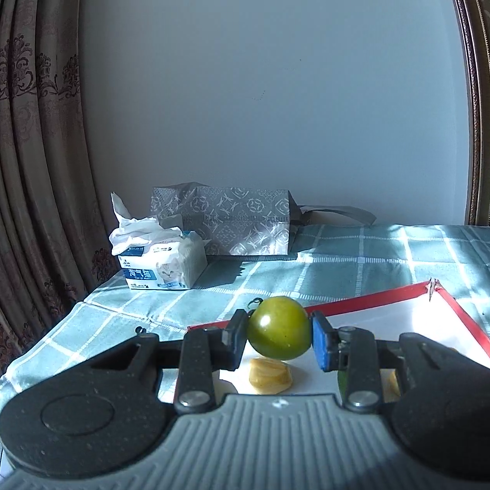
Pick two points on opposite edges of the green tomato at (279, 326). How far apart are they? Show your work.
Physical size ≈ 3.2 cm
Edge pixels: (279, 296), (279, 359)
Size in the image = 359 - 296 = 63 px
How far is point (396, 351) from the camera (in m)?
0.085
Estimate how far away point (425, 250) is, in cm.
48.9
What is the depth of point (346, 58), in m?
0.609
